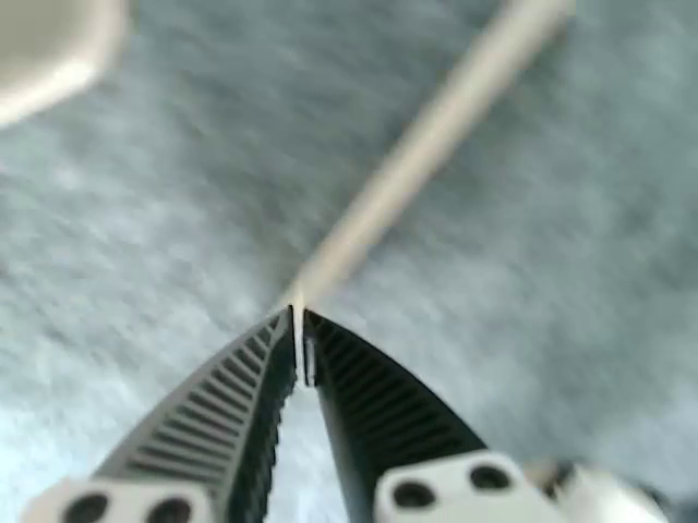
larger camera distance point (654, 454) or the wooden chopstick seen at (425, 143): Point (654, 454)
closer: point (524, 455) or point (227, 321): Point (227, 321)
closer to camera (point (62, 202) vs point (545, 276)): Point (62, 202)
